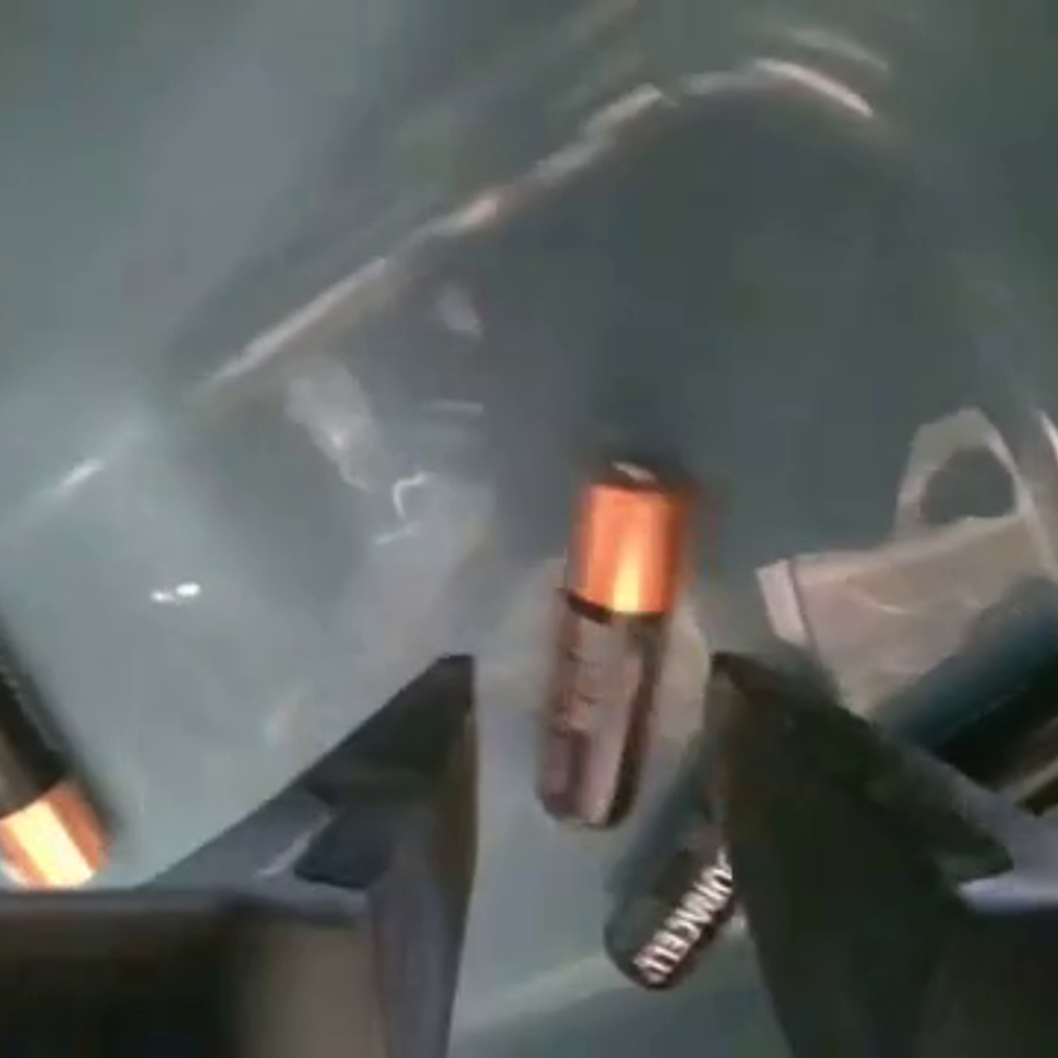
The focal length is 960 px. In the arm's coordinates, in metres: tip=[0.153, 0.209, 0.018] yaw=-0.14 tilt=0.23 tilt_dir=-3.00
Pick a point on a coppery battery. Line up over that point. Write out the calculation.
Coppery battery: pixel (612, 630)
Where the gripper would land: (622, 629)
Offset right in the picture ~ -0.001 m
Offset up in the picture ~ 0.000 m
Picture right, in the arm's axes = (cos(yaw), sin(yaw)) = (cos(-0.14), sin(-0.14)) = (0.990, -0.140)
Picture up, in the arm's axes = (-sin(yaw), cos(yaw)) = (0.140, 0.990)
Move = offset right * picture right + offset up * picture up = -0.001 * (0.990, -0.140) + 0.000 * (0.140, 0.990) = (-0.001, 0.000) m
Target = tip + move = (0.153, 0.209) + (-0.001, 0.000) = (0.152, 0.209) m
Distance to move = sqrt((-0.001)**2 + 0.000**2) = 0.001 m
Already lined up (within 0.02 m)? 0.001 < 0.02, so yes
